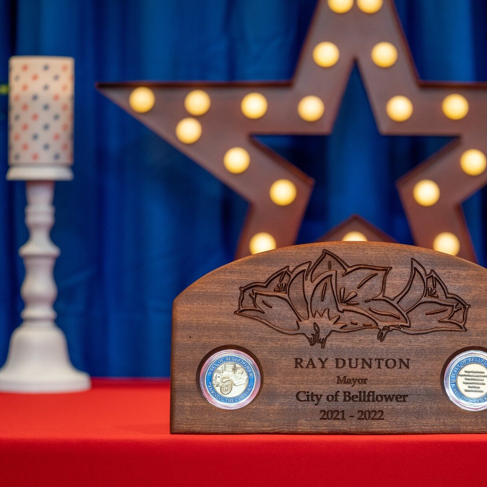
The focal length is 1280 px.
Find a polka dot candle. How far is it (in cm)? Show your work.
Position in the image: (40, 116)
Edges: (40, 177), (42, 57)
Span in the image = √((42 - 40)² + (177 - 57)²) = 120 px
Real span ≈ 12.9 cm
Distance = focal length × real span / span in the image = 1280 × 12.9 / 120 = 137.6 cm
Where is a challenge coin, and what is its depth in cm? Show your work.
Position in the image: (230, 379)
Edges: (198, 379), (260, 379)
Span in the image = 260 - 198 = 62 px
Real span ≈ 5.1 cm
Distance = focal length × real span / span in the image = 1280 × 5.1 / 62 = 105.3 cm
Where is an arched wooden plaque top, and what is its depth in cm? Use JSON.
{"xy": [353, 345], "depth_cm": 106.9}
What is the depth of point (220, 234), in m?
1.526
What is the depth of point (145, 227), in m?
1.519
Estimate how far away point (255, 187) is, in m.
1.394
